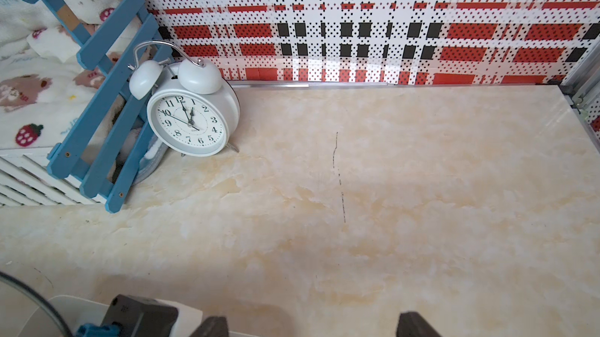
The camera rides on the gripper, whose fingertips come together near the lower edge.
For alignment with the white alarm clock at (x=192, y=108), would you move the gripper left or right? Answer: It's left for the white alarm clock at (x=192, y=108).
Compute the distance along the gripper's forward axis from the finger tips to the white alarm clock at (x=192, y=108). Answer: About 0.275 metres, forward only.
